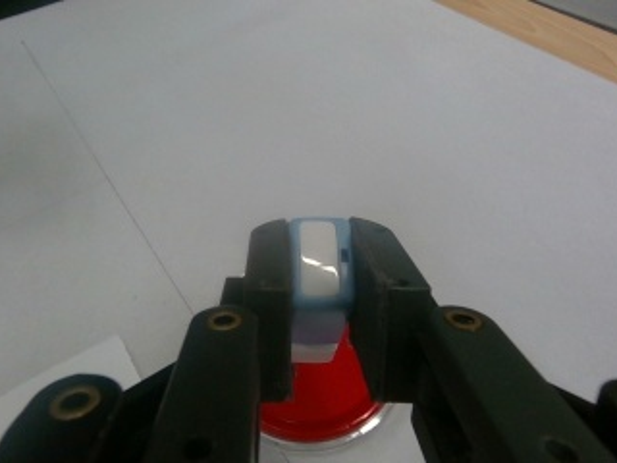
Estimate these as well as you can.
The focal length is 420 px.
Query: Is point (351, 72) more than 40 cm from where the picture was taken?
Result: No.
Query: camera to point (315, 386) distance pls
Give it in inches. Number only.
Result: 6.1
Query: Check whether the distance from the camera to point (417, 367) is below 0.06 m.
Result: No.
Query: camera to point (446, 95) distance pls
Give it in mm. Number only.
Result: 278
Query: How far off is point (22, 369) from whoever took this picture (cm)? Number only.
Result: 17.0
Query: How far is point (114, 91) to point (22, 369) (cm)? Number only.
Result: 19.6
